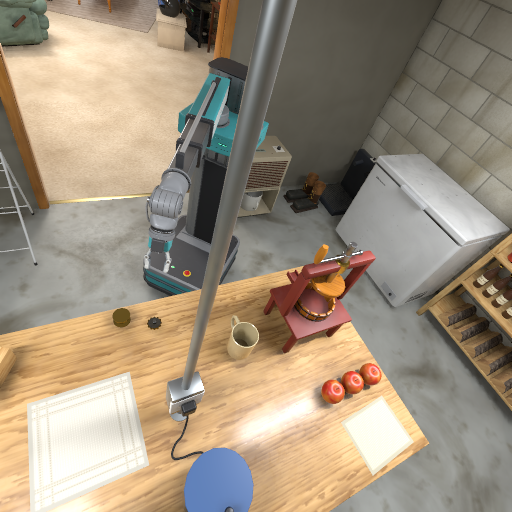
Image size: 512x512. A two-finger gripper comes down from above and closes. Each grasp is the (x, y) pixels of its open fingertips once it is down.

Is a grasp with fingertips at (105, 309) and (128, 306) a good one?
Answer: No

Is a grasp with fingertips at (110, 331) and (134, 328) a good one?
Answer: No

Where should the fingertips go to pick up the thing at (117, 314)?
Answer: [[109, 321], [133, 317]]

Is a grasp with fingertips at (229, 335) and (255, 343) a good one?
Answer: No

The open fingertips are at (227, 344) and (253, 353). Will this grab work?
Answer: Yes

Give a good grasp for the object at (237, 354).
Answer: [[227, 338], [250, 354]]

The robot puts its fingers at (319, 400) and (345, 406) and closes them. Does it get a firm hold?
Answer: No

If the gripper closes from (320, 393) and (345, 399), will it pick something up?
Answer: Yes

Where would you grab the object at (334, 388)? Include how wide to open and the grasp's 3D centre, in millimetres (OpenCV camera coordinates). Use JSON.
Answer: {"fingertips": [[323, 380], [341, 405]], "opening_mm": 90, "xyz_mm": [251, 446, 1032]}

